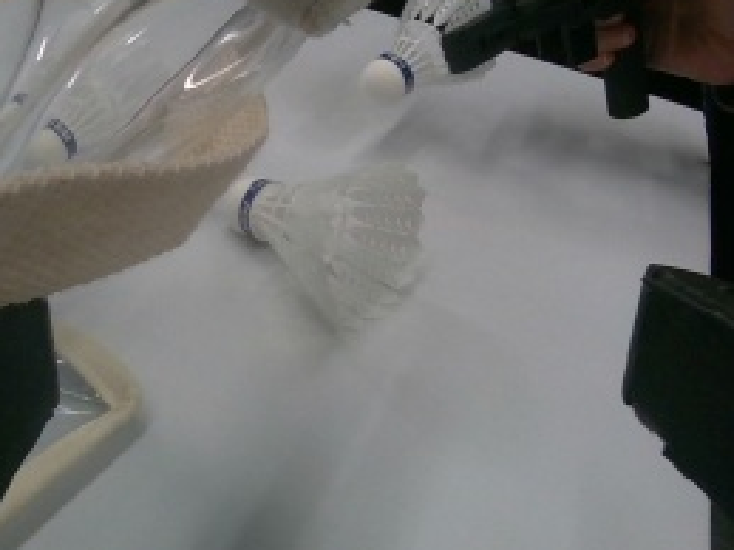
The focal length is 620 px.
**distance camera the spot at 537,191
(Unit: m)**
Roughly 0.370 m.

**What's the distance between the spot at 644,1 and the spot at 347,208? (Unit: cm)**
Roughly 25.3 cm.

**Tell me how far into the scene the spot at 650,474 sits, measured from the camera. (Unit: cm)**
Roughly 21.5 cm.

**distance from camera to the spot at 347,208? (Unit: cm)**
Roughly 23.4 cm.

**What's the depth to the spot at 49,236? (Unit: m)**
Roughly 0.067 m.

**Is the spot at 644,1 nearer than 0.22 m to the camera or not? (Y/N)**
N.

